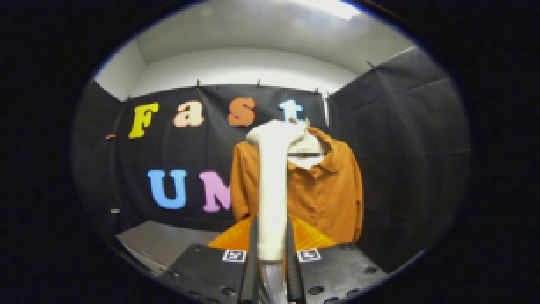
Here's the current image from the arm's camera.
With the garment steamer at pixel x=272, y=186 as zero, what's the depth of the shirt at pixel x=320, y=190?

24.3 centimetres.

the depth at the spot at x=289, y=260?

6.0 centimetres.

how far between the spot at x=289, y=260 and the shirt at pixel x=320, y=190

34.0 centimetres.

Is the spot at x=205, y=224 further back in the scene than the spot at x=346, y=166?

Yes.

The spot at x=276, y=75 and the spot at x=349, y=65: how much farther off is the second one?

46.4 centimetres.

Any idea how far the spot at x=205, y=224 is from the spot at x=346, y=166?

89.8 centimetres.

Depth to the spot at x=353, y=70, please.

172.7 centimetres.

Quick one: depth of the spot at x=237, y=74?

100.6 centimetres.

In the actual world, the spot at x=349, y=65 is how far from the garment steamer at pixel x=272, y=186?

275.3 centimetres.

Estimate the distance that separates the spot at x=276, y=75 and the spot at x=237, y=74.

37.8 centimetres.

